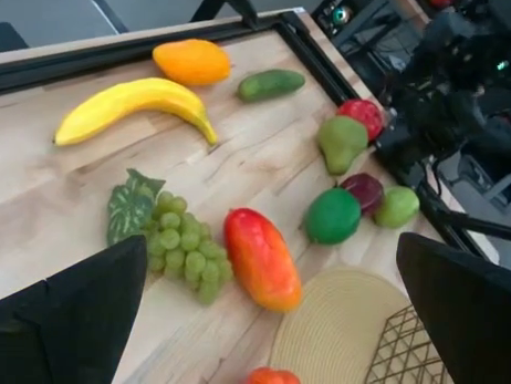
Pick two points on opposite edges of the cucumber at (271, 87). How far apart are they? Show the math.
Real span ≈ 4.1 cm
Edge pixels: (267, 71), (274, 97)
Span in the image = √((274 − 267)² + (97 − 71)²) = 27 px
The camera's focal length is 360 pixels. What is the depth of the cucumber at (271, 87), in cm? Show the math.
Depth = focal length × real span / span in the image = 360 × 4.1 / 27 = 54.7 cm
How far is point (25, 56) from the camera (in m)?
0.359
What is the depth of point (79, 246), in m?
0.312
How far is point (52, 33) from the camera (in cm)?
144.7
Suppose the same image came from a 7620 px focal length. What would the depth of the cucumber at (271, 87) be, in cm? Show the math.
Depth = focal length × real span / span in the image = 7620 × 4.1 / 27 = 1157.1 cm
